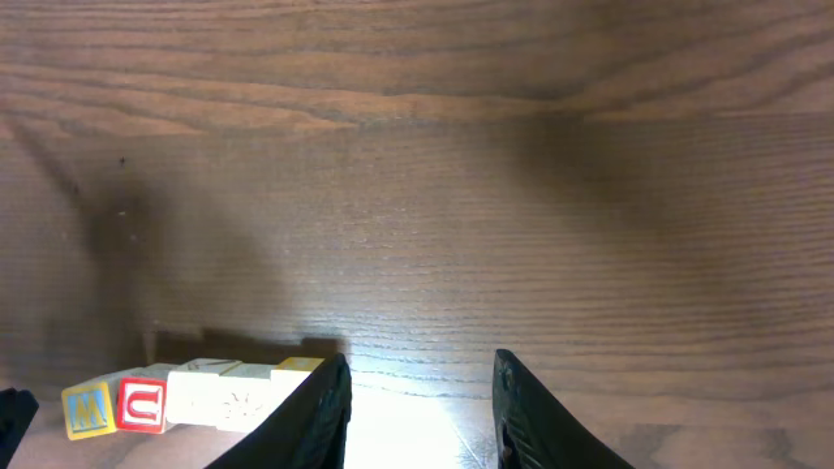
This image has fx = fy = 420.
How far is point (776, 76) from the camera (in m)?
0.25
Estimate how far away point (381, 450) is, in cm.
25.8
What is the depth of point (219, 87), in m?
0.28
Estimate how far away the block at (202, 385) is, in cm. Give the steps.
Real span ≈ 3.8 cm
Edges: (200, 423), (204, 358)
Apparent span = √((204 - 200)² + (423 - 358)²) = 65 px
Depth = focal length · real span / apparent span = 420 · 3.8 / 65 = 24.6 cm
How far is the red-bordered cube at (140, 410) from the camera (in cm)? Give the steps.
Real span ≈ 3.0 cm
Edges: (140, 431), (142, 378)
Apparent span = √((142 - 140)² + (431 - 378)²) = 53 px
Depth = focal length · real span / apparent span = 420 · 3.0 / 53 = 23.8 cm
